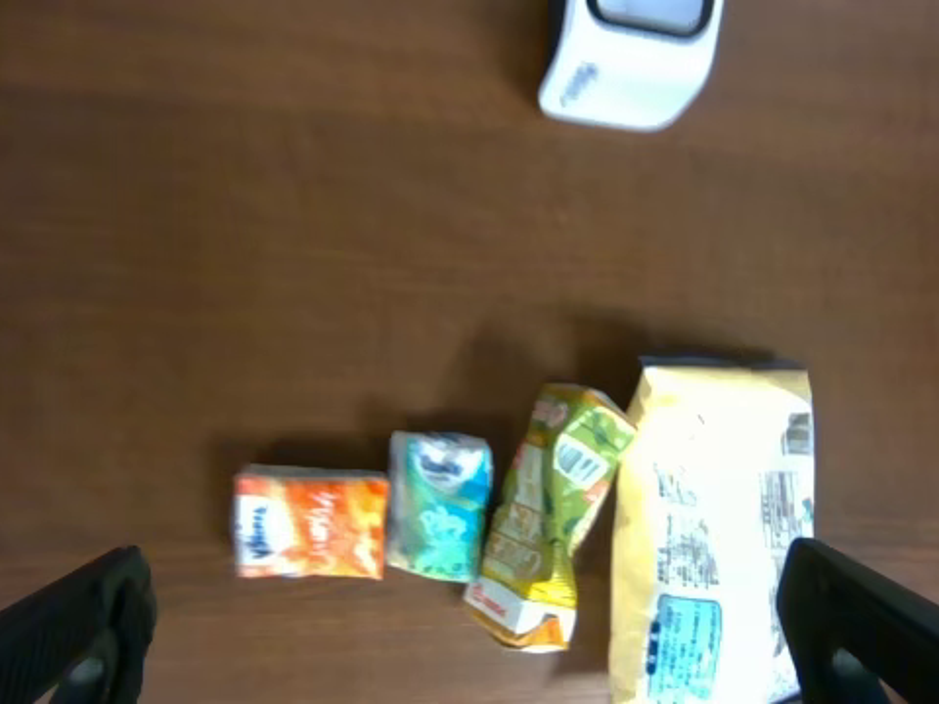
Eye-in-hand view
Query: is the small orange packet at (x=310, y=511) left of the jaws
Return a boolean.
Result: true
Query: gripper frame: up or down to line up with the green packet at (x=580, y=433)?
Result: down
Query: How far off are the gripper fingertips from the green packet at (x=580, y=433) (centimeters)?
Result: ~23.3 centimeters
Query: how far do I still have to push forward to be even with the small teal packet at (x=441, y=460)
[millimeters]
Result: ~203 millimeters
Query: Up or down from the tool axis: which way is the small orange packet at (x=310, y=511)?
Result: down
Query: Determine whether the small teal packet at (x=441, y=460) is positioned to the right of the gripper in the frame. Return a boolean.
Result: false
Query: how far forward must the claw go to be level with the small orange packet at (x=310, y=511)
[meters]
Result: ~0.177 meters
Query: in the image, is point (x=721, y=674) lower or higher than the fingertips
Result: lower
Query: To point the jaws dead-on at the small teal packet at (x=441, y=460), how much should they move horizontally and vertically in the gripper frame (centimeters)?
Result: 1.6 centimeters to the left / 12.4 centimeters down
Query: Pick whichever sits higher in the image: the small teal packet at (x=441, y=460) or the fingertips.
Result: the small teal packet at (x=441, y=460)
